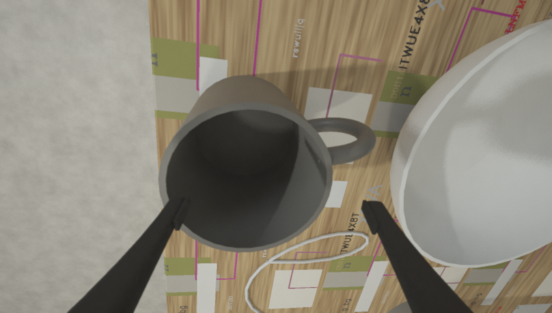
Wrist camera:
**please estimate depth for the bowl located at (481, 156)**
around 22.8 centimetres

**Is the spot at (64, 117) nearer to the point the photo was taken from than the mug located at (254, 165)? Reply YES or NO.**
NO

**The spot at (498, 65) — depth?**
around 18.3 centimetres

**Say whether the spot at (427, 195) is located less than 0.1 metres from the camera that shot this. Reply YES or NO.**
NO

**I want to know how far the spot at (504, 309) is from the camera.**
around 35.3 centimetres

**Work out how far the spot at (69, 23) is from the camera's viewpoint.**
around 76.2 centimetres

